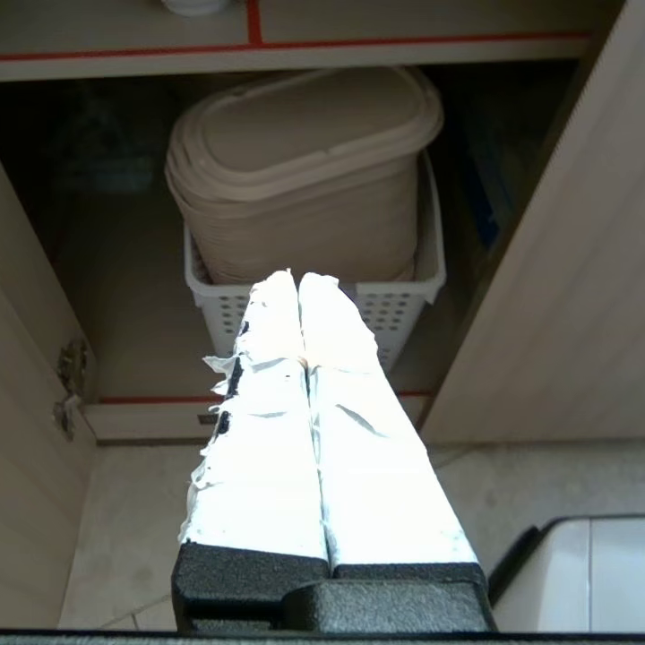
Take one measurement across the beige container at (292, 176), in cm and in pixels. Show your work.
True size ≈ 22.8 cm
Opposite edges: (168, 178), (417, 174)
Size in the image = √((417 - 168)² + (178 - 174)²) = 249 px
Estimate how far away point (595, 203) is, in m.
0.381
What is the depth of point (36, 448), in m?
0.555
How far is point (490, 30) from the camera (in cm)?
42.2
